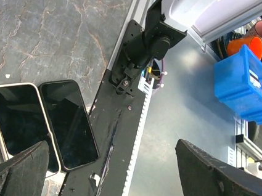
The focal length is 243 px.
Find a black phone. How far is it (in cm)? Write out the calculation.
Pixel: (68, 122)
Edge pixels: (57, 80), (81, 165)
Apparent span = √((81 - 57)² + (165 - 80)²) = 88 px
True span ≈ 14.7 cm
Distance = focal length × true span / apparent span = 243 × 14.7 / 88 = 40.6 cm
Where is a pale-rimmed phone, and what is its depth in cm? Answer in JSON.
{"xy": [20, 122], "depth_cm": 35.0}
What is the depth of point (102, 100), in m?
0.471
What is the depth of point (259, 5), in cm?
67.9
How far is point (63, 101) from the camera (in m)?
0.405
